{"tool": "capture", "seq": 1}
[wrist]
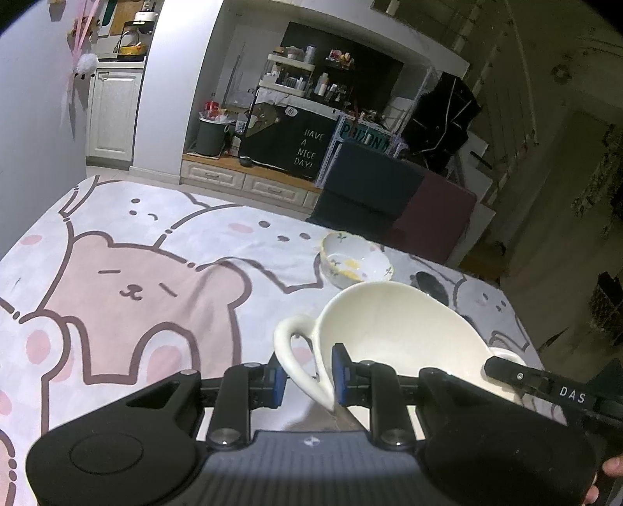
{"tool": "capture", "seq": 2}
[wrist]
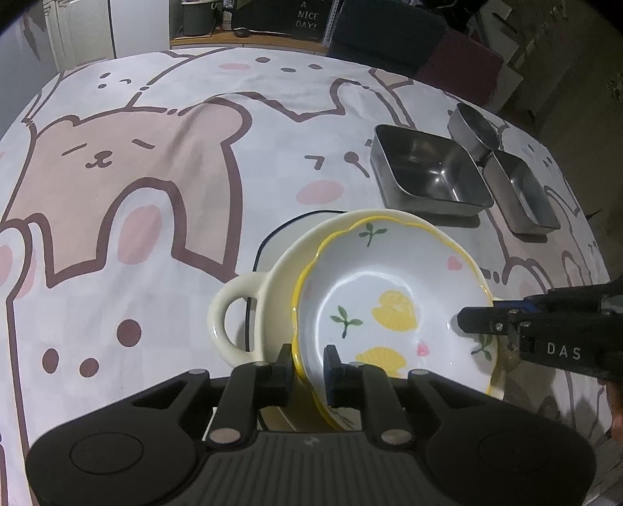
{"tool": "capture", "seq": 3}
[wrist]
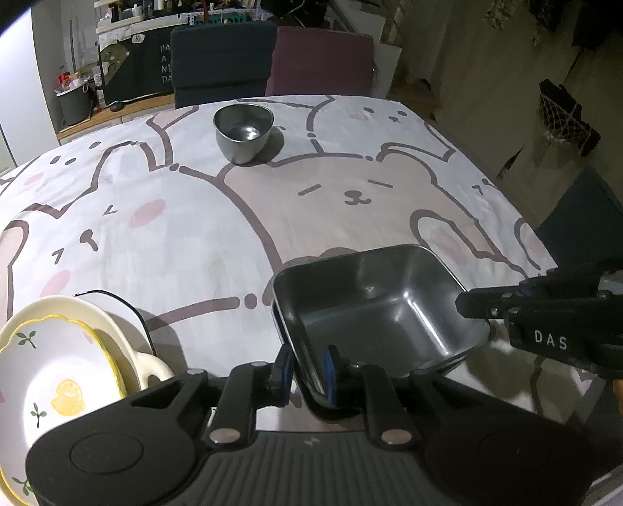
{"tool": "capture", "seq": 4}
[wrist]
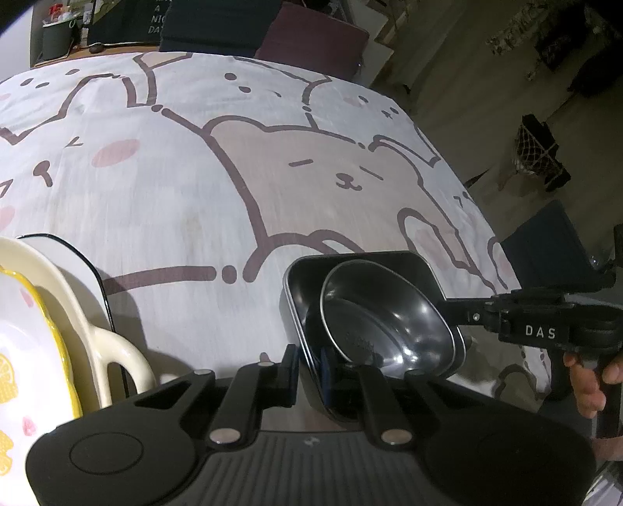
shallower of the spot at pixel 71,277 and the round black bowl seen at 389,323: the spot at pixel 71,277
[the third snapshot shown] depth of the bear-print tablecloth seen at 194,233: 289 mm
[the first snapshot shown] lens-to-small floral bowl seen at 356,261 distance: 600 mm
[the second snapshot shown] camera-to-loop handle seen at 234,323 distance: 212 mm
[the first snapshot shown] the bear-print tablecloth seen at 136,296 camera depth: 358 mm
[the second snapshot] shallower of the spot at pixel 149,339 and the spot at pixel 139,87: the spot at pixel 149,339
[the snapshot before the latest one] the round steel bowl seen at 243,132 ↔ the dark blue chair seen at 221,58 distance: 758 mm
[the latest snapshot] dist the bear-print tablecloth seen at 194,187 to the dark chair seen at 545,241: 1203 mm
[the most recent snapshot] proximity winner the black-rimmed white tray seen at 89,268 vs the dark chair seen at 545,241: the black-rimmed white tray
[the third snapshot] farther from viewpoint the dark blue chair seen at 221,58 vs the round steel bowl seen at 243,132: the dark blue chair
